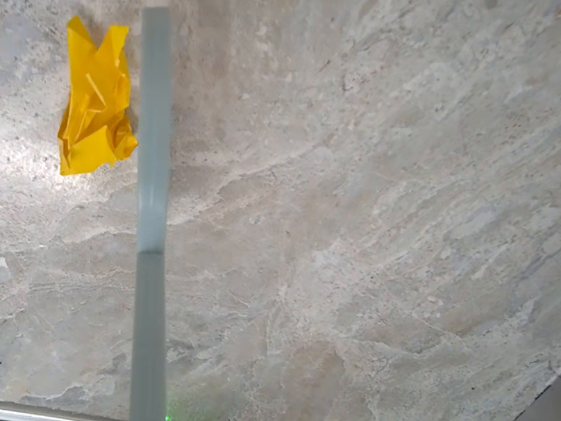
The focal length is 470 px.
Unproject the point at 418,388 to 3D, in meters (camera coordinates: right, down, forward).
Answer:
(0.087, 0.115, 0.363)

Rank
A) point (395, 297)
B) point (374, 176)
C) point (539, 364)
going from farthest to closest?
point (539, 364) > point (395, 297) > point (374, 176)

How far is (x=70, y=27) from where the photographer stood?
17.3 cm

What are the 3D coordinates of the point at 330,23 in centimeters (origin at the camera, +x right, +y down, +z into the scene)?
(1.8, -7.4, 21.7)

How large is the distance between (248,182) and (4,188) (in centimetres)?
12.0

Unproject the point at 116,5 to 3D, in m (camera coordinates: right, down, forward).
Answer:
(-0.066, -0.078, 0.180)

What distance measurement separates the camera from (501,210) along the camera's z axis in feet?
0.991

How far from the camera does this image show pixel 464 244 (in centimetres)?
30.7

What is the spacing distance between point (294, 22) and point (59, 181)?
0.124 metres

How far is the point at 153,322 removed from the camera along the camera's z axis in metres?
0.094

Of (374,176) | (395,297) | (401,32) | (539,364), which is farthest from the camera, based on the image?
(539,364)

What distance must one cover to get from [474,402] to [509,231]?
0.140 meters

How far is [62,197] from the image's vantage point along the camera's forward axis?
0.684ft

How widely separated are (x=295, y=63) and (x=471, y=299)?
18.9 cm

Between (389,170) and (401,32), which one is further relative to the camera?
(389,170)

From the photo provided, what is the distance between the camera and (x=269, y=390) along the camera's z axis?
321mm

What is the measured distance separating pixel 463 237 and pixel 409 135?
0.076 metres

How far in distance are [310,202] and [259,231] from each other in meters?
0.030

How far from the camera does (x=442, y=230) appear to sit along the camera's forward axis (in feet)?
0.973

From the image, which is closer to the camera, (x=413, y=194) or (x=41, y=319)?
(x=41, y=319)

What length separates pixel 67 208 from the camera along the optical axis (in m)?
0.212

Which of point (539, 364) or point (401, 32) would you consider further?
point (539, 364)

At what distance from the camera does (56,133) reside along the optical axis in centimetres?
19.3
